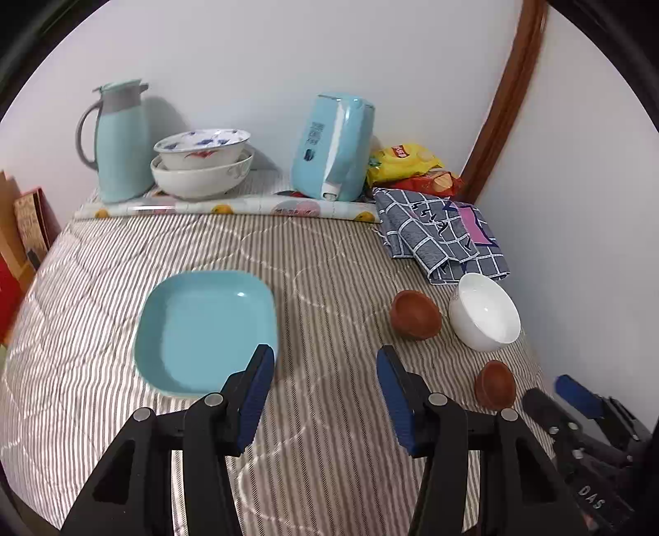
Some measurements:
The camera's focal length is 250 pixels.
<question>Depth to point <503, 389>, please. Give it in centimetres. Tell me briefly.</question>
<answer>Measured from the camera, point <503, 389> is 26.0 cm away.</answer>
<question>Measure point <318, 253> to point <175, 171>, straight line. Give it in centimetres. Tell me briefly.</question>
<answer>Between point <318, 253> and point <175, 171>, the distance is 25.9 cm.</answer>
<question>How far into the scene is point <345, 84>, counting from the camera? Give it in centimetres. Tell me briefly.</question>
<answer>Seen from the camera, point <345, 84> lies at a depth of 40.5 cm.</answer>
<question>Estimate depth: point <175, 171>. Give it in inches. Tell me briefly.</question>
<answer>Along the camera's viewing axis, point <175, 171> is 12.0 in out.</answer>
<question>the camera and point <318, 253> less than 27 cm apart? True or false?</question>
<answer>false</answer>
